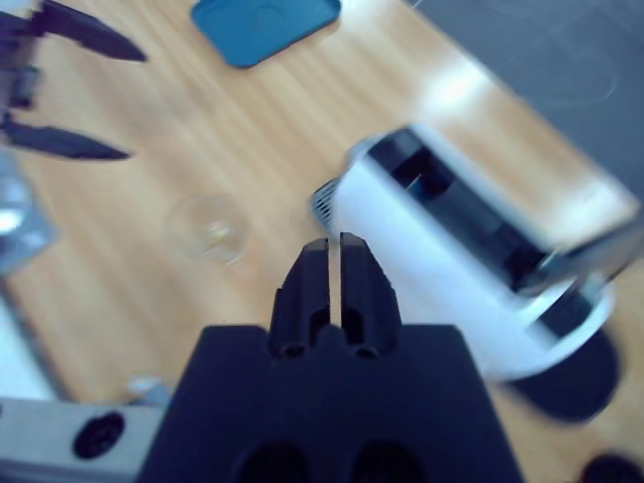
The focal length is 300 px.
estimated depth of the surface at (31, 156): 44.8cm
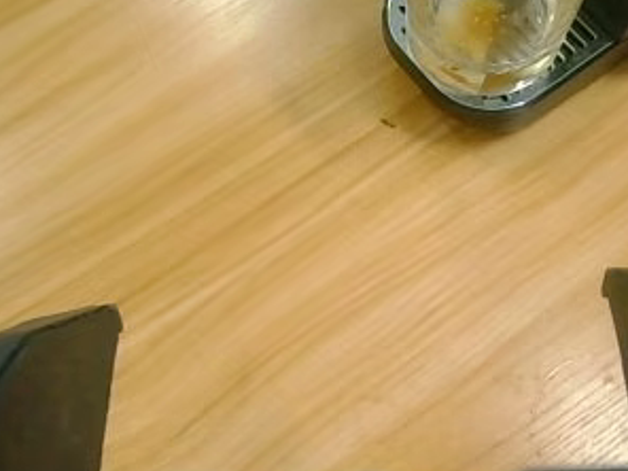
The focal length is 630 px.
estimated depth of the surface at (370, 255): 27.0cm
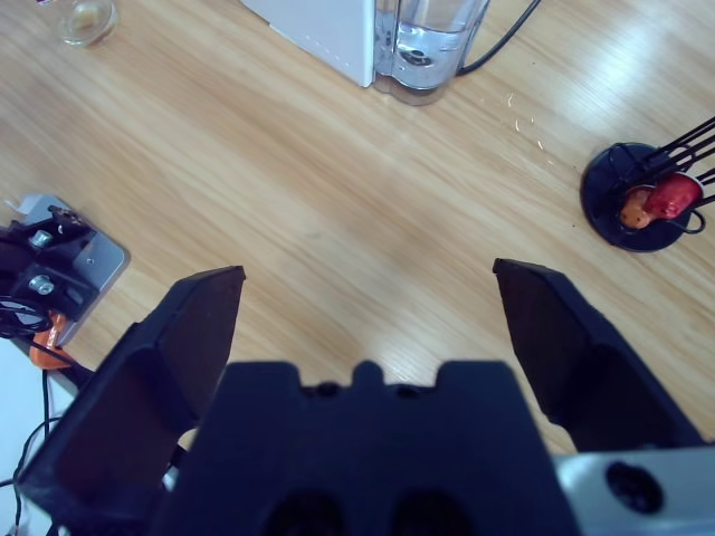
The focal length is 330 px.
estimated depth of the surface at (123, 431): 6.5cm
